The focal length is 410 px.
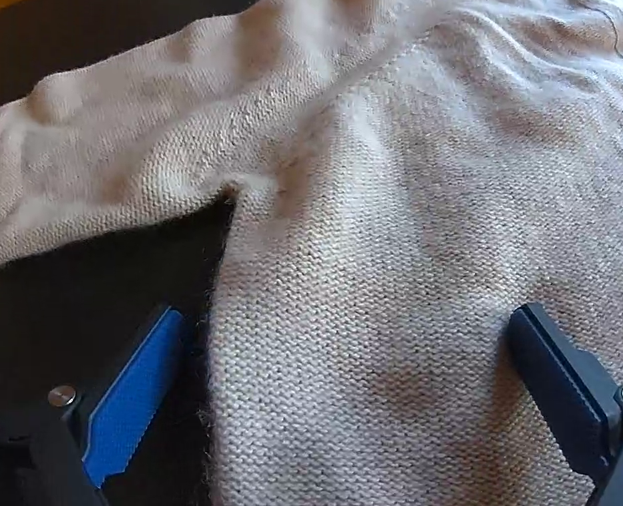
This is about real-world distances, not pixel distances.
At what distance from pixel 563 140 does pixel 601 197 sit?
0.031m

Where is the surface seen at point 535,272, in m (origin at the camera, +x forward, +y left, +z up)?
(0.117, -0.071, -0.008)

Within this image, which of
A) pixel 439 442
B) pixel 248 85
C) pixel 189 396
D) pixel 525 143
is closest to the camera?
pixel 439 442

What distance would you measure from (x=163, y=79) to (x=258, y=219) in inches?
4.55

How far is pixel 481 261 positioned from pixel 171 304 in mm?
102

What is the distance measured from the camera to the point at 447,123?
0.503ft

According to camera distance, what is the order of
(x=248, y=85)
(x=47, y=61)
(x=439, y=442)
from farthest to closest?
(x=47, y=61) > (x=248, y=85) > (x=439, y=442)

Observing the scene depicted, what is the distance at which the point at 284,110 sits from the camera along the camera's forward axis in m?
0.161

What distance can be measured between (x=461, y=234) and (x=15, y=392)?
0.169 meters

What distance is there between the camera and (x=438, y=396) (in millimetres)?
101

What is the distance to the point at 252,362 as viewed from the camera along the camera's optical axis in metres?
0.105

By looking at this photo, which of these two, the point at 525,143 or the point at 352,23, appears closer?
the point at 525,143

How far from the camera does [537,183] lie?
0.136 m

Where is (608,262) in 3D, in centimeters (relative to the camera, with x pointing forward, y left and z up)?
(11.7, -10.3, -0.7)

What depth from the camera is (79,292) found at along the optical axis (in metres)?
0.138

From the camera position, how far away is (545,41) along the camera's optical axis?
0.579 ft

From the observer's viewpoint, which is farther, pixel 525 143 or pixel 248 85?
pixel 248 85

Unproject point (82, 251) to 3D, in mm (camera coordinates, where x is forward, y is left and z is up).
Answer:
(147, 92, -2)

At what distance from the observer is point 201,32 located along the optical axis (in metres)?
0.210

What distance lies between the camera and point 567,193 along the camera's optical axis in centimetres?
13.4

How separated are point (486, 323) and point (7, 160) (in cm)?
22.8

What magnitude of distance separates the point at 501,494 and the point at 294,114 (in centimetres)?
15.3

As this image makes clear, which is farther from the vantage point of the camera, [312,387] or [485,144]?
[485,144]
